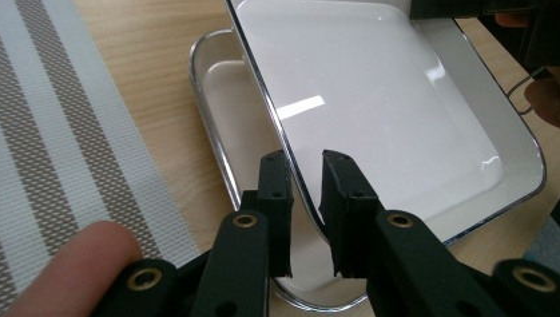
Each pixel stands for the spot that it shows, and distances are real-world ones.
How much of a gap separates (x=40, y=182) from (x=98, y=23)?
9.7 cm

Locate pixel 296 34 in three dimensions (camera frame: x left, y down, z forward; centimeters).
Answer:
(-0.9, -6.8, 15.9)

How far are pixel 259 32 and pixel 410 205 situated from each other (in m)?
0.115

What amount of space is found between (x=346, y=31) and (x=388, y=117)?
0.058m

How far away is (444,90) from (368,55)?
2.42 inches

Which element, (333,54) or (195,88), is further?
(333,54)

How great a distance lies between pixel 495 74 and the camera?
348mm

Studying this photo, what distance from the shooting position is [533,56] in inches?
6.69

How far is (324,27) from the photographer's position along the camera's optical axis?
0.169 metres

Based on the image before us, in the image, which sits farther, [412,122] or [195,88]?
[412,122]

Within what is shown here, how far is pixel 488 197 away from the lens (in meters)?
0.169

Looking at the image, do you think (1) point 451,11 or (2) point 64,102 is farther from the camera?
(1) point 451,11

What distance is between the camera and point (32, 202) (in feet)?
0.372

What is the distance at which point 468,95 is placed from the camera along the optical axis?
0.639ft

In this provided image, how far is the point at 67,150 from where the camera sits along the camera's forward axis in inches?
4.98

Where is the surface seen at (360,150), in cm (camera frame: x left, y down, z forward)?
(-4.0, -0.4, 14.4)

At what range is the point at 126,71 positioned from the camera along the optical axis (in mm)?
156
